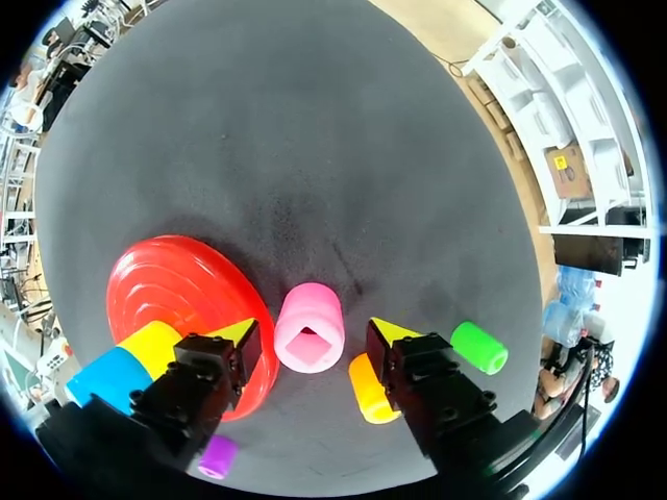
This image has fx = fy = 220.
The spot at (445, 194) has a depth from the camera of 14.3 cm.
Measured from the camera, the spot at (273, 74) is 13.6 cm away.
The real-world distance between the spot at (273, 74) and the spot at (270, 117) is approximately 4.4 cm.
Measured point to point, the spot at (444, 122) and the spot at (346, 157) are 9.2 cm apart.
Between the spot at (293, 150) and the spot at (334, 217), the distance is 5.4 cm.
